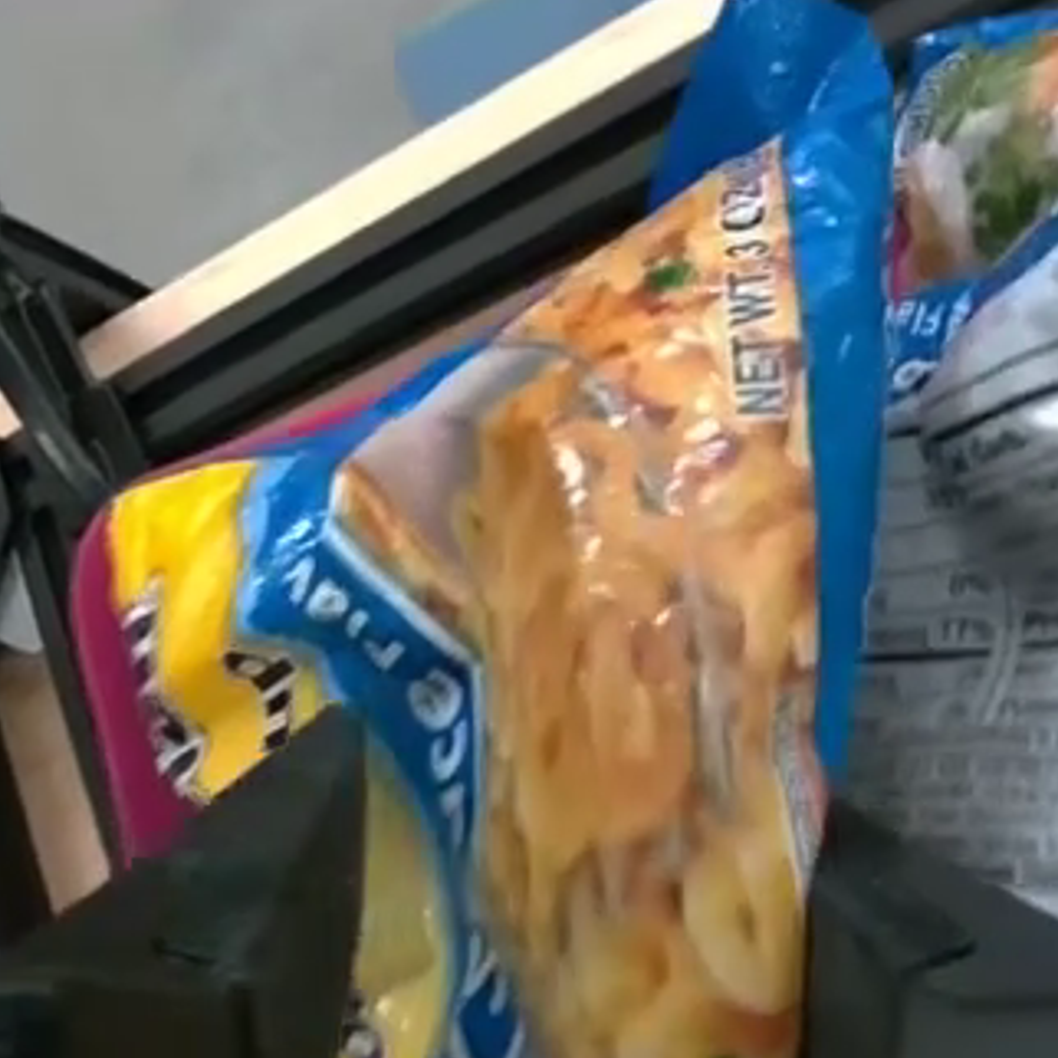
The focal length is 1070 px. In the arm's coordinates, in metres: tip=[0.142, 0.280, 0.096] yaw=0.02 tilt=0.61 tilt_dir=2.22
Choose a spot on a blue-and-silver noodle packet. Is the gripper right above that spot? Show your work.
Blue-and-silver noodle packet: pixel (622, 622)
Where the gripper would land: (501, 751)
Error right in the picture ~ 0.019 m
Error up in the picture ~ 0.010 m
Picture right, in the arm's axes = (cos(yaw), sin(yaw)) = (cos(0.02), sin(0.02)) = (1.000, 0.020)
Picture up, in the arm's axes = (-sin(yaw), cos(yaw)) = (-0.020, 1.000)
Move = error right * picture right + error up * picture up = 0.019 * (1.000, 0.020) + 0.010 * (-0.020, 1.000) = (0.019, 0.010) m
Goal = tip + move = (0.142, 0.280) + (0.019, 0.010) = (0.161, 0.290) m
Length of the move = sqrt(0.019**2 + 0.010**2) = 0.021 m
Lined up (within 0.02 m)? 0.021 >= 0.02, so no
